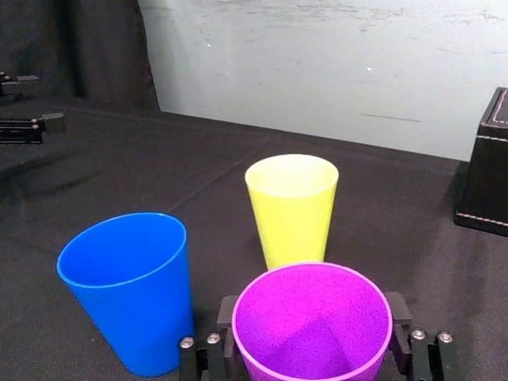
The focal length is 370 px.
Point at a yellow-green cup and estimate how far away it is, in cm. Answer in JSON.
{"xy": [290, 186], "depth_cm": 28.7}
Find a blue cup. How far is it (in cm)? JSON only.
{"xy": [125, 266], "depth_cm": 22.7}
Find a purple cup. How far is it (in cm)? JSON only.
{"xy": [313, 321], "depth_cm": 18.9}
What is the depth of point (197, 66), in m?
0.916
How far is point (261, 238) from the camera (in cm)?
26.8
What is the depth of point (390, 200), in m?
0.377
